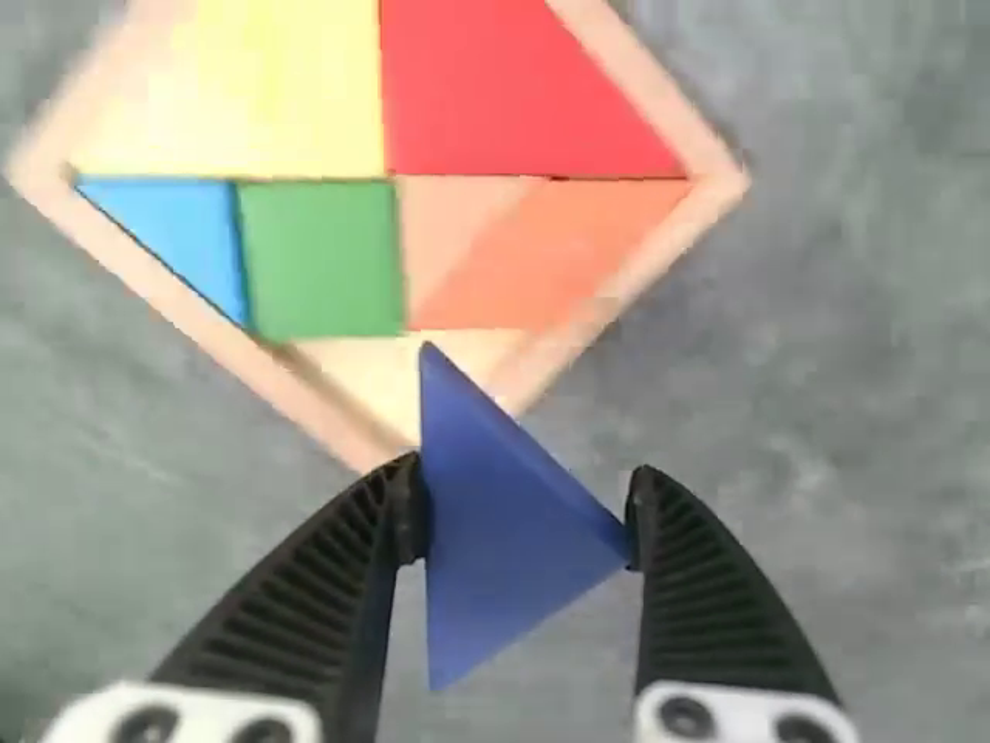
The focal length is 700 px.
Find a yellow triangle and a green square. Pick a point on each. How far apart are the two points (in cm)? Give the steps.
Yellow triangle: pixel (263, 89), depth ≈ 15.2 cm
Green square: pixel (317, 239), depth ≈ 16.1 cm
Difference in the image plane ≈ 3.2 cm
Depth difference = 16.1 - 15.2 = 0.9 cm
Distance = √(difference in the image plane² + depth difference²) = √(3.2² + 0.9²) = 3.3 cm
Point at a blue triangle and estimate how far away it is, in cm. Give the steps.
Pixel: (180, 217)
Edges: (157, 256), (222, 181)
Size in pixels = √((222 - 157)² + (256 - 181)²) = 99 px
Real size ≈ 2.4 cm
Depth = focal length · real size / size in pixels = 700 · 2.4 / 99 = 17.0 cm
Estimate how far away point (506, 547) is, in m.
0.124
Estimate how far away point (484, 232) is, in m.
0.165
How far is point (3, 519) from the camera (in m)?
0.190
